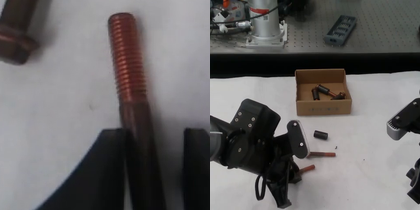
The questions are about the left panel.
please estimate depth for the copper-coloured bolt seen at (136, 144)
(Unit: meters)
0.117 meters
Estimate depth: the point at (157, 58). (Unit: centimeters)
12.7 centimeters
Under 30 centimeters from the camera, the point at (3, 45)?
yes
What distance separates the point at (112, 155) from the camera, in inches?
4.0 inches
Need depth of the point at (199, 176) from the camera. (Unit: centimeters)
9.2 centimeters
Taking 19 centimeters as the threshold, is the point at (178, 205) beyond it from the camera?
no
